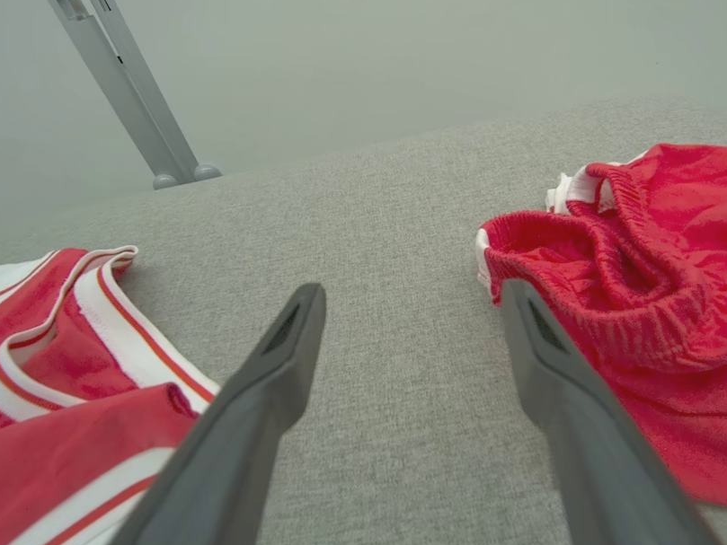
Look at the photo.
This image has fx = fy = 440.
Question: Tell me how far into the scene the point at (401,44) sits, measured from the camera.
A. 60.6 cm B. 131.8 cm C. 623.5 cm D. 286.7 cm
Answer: A. 60.6 cm

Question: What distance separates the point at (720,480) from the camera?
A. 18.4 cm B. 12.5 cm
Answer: B. 12.5 cm

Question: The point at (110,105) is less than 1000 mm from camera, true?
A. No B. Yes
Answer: B. Yes

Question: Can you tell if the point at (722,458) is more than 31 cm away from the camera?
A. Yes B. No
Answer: B. No

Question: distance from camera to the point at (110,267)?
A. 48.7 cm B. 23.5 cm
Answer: B. 23.5 cm

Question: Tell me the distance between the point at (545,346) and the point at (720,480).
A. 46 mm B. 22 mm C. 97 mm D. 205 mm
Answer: C. 97 mm

